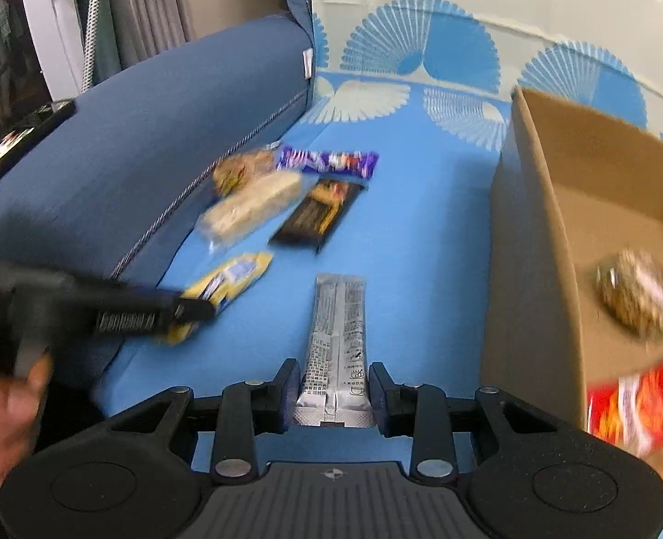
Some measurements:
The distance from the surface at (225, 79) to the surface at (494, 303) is 37.7 cm.
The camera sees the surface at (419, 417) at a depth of 7.5 cm.
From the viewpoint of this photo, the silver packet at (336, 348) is 15.2 cm away.
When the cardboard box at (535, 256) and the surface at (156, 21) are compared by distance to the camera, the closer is the cardboard box at (535, 256).
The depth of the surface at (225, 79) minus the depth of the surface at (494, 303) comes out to 12.0 cm.
